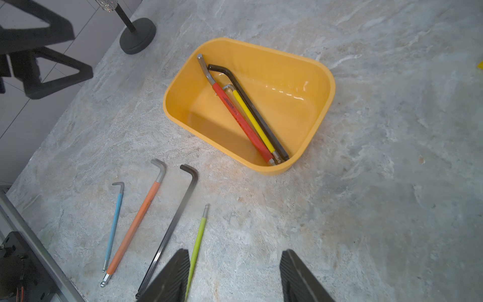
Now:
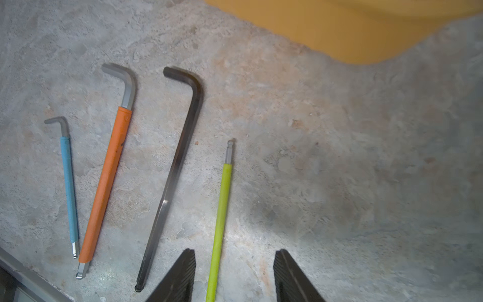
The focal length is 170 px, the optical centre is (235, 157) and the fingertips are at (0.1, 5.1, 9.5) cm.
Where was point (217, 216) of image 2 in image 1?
[194, 248]
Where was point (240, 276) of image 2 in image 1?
[202, 292]
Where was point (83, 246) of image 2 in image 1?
[112, 262]
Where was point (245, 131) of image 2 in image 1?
[215, 200]
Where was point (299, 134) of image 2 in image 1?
[241, 204]
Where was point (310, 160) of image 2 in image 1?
[245, 219]
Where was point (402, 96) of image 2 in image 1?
[288, 191]
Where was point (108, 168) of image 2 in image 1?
[140, 213]
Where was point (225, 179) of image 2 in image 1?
[201, 225]
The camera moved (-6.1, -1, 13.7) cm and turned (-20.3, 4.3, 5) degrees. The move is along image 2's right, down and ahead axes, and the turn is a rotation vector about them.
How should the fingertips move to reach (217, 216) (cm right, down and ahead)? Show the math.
Same point in image 1: (194, 248)
Lens distortion: small, but non-square pixels can throw off triangulation
Depth ≈ 15.3 cm
Right of the camera ≈ -1.6 cm
Down from the camera ≈ 4.9 cm
From the fingertips = (right, down, depth) − fingertips = (-1.6, 4.9, 15.3) − (0.1, 5.1, 9.5) = (-1.7, -0.2, 5.8) cm
Would the fingertips close on that exact spot? no
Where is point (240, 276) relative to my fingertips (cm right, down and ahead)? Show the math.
Same point in image 1: (202, 292)
Lens distortion: small
With the camera's turn undone = (202, 292) rotated by (20.3, -4.3, -5) degrees = (203, 216)
Parallax in y = 216 − 276 = -60 px
Pixels from centre = 216 − 157 = 59 px
Depth = (focal length × move down − pixels from centre × move ahead) / parallax = (170 × (-1) − 59 × 13.7) / (-60) = (-170 − 808.3) / (-60) = -978.3 / (-60) = 16.3 cm
Right of the camera ≈ 0.5 cm
Down from the camera ≈ 10.6 cm
From the fingertips = (right, down, depth) − fingertips = (0.5, 10.6, 16.3) − (0.1, 5.1, 9.5) = (0.4, 5.5, 6.8) cm
Would the fingertips close on that exact spot? no
